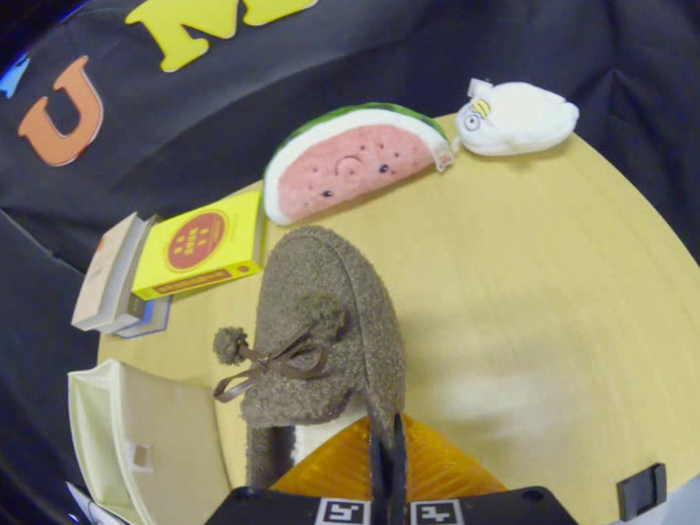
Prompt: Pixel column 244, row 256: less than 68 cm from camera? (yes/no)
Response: yes

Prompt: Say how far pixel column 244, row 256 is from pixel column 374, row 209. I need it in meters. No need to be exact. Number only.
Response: 0.22

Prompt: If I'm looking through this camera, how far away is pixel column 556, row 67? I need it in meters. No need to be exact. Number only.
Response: 0.51

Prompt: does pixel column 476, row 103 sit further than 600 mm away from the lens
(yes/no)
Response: no

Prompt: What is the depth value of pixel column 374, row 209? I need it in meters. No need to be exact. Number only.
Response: 0.48

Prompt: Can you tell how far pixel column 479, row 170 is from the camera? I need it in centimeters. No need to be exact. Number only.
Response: 46

